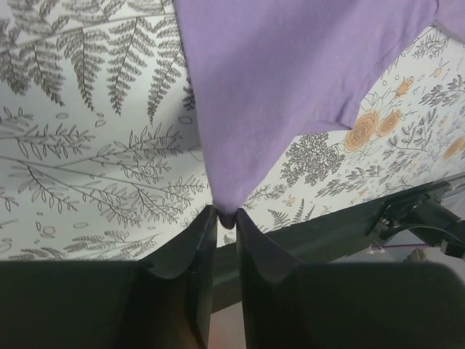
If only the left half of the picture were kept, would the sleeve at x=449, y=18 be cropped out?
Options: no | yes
yes
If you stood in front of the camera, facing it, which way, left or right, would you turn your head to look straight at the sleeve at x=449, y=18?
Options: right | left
left
